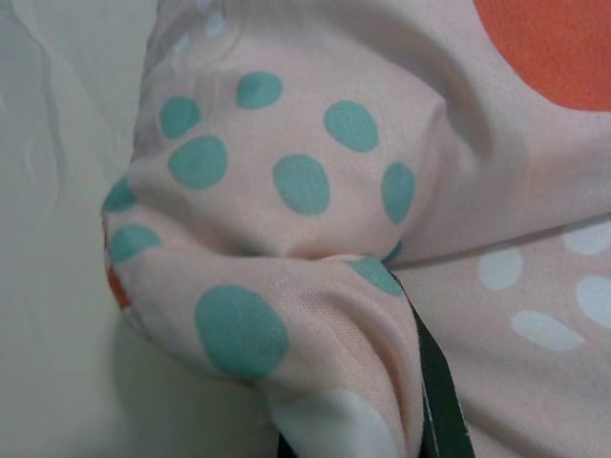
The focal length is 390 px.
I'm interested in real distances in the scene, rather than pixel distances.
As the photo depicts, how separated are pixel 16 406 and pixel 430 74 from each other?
0.205 metres

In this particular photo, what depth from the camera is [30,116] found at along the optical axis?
267 millimetres

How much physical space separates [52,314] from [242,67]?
171 millimetres

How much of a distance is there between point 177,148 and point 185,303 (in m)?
0.031

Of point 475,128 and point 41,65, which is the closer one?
point 475,128

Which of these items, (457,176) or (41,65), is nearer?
(457,176)

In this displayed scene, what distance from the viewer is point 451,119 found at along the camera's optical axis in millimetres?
83

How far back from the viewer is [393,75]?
0.268 ft

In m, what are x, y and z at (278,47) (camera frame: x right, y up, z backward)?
(-0.007, 0.040, -0.084)

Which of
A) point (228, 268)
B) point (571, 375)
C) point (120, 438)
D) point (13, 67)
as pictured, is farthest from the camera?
point (13, 67)

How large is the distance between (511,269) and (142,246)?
3.34 inches

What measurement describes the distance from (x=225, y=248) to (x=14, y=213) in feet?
0.723

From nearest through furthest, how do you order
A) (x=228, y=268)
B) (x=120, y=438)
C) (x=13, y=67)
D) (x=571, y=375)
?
(x=228, y=268) → (x=571, y=375) → (x=120, y=438) → (x=13, y=67)

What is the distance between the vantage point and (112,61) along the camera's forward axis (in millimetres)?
299

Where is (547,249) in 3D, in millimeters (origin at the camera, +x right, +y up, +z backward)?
(60, -5, -97)

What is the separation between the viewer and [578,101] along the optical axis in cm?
8.2

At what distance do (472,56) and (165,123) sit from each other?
6.6 cm

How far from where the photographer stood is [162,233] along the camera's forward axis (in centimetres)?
6.8

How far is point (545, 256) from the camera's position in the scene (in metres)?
0.097

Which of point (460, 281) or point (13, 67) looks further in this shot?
point (13, 67)

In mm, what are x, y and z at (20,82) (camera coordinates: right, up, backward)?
(-220, 112, -289)

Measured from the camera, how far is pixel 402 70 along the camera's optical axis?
83 mm

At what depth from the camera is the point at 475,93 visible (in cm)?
7.8
